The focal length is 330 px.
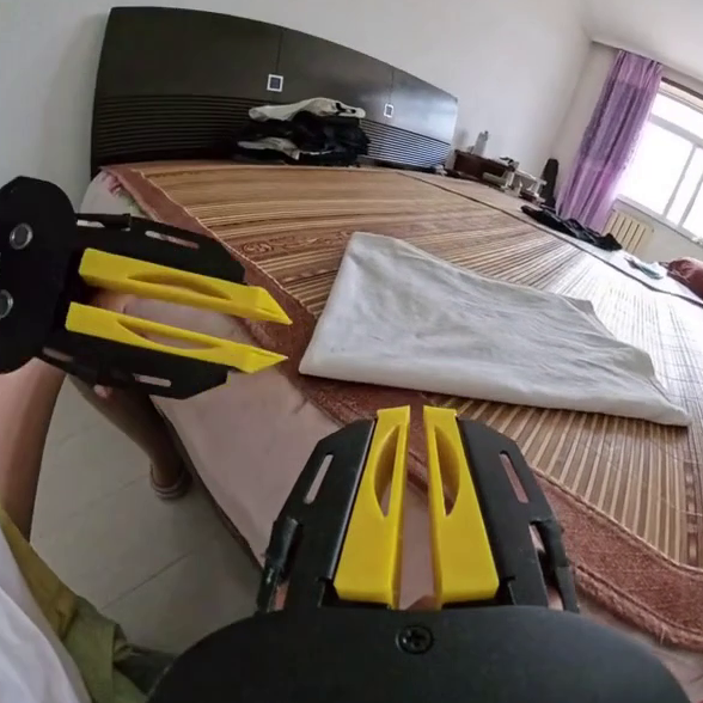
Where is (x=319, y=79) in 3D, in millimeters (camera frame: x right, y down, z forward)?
(-247, -1483, 1531)

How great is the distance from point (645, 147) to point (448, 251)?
5.076 m

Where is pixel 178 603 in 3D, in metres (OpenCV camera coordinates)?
(-0.447, 0.575, 0.620)

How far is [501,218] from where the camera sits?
3.654 feet

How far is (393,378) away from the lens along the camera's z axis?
0.295 meters

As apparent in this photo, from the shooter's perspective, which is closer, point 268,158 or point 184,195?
point 184,195

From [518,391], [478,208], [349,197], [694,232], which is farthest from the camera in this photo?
[694,232]

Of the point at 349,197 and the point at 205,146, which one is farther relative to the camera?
the point at 205,146

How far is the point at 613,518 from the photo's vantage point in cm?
18.6

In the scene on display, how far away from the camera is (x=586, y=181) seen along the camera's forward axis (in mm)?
3611

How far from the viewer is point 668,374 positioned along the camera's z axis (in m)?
0.385

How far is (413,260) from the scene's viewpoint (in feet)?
1.686

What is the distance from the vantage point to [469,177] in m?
2.526

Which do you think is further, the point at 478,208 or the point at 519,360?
the point at 478,208

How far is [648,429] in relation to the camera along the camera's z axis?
0.904 feet

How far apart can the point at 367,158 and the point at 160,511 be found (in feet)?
7.170

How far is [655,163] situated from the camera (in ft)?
9.508

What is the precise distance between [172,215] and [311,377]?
476mm

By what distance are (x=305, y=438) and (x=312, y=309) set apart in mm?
162

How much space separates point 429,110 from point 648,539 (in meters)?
2.859

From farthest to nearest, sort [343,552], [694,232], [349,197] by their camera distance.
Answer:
1. [694,232]
2. [349,197]
3. [343,552]

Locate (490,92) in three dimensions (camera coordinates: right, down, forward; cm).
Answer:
(119.7, -253.9, 252.0)

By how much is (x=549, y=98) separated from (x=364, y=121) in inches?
128.74
